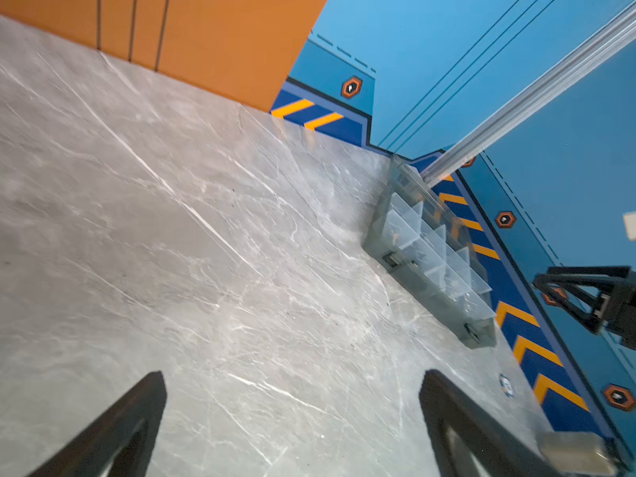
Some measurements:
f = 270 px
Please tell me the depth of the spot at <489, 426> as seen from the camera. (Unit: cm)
8 cm.
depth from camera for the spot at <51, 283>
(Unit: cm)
21 cm.
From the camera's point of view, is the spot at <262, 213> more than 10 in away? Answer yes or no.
Yes.
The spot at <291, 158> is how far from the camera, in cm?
50 cm.
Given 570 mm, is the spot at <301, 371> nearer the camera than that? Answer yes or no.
Yes.
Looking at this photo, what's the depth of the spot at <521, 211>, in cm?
74 cm.
